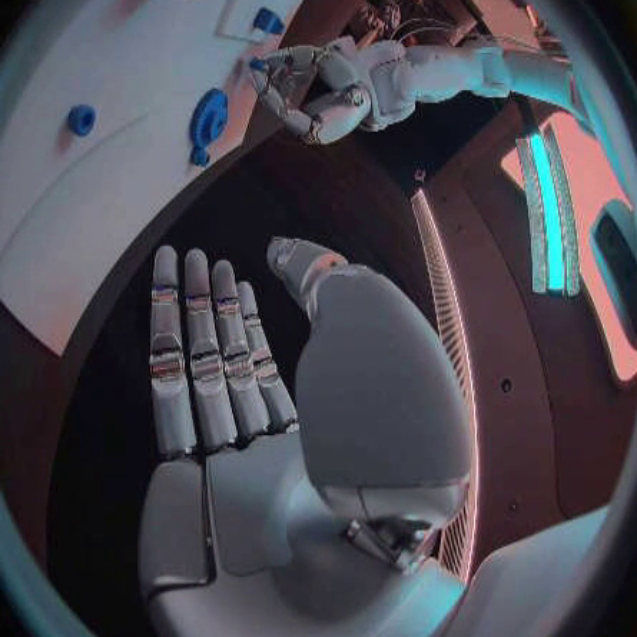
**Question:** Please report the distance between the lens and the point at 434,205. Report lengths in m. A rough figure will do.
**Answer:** 2.44 meters

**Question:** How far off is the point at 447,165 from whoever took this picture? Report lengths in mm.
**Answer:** 2280 millimeters

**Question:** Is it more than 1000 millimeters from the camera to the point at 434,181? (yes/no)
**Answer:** yes

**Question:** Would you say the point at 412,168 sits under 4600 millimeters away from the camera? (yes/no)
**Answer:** yes

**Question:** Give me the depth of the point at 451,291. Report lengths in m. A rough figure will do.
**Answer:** 1.90 meters

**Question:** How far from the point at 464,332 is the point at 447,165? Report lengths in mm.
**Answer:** 2202 millimeters

